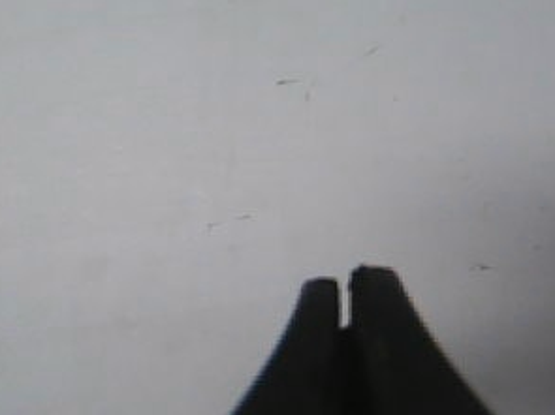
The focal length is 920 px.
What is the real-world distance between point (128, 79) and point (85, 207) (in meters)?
0.05

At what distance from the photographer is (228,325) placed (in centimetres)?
33.2

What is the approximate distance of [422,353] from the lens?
3.71 inches

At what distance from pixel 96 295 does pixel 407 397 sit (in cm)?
26.4

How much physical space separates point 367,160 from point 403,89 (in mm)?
29

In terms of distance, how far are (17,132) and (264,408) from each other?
279mm

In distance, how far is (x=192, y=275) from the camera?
1.099 feet

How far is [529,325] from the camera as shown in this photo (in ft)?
1.05

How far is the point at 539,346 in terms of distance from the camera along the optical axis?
1.045 ft

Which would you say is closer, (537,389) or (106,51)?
(537,389)

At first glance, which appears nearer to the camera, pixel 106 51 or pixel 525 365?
pixel 525 365

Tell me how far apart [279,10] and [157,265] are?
102mm

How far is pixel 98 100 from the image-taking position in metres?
0.34

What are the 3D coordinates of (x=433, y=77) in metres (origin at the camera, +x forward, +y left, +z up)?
(0.327, -0.056, 0.047)

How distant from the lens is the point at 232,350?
0.33 meters

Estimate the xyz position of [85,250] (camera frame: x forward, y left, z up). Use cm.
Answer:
(34.0, 6.8, -1.5)

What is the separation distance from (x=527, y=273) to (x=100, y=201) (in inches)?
6.06

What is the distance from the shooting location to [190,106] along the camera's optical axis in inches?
13.33

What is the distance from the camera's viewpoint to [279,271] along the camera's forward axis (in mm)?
331

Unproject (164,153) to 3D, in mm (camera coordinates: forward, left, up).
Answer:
(339, 41, 20)
